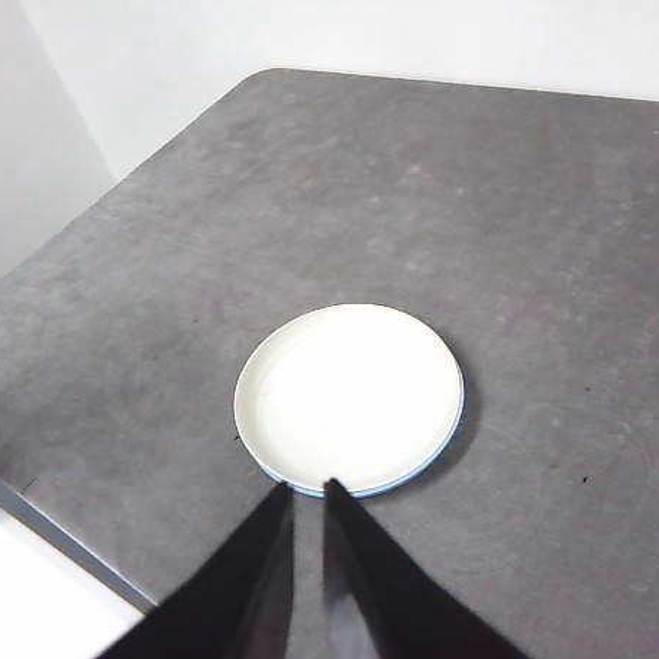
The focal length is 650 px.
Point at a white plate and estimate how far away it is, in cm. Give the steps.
Location: (349, 394)
Edge pixels: (235, 400), (462, 400)
Apparent span = 462 - 235 = 227 px
True span: about 20.6 cm
Depth = focal length * true span / apparent span = 650 * 20.6 / 227 = 59.0 cm
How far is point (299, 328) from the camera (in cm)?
65.8
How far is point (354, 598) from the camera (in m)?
0.087
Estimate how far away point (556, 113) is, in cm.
81.4
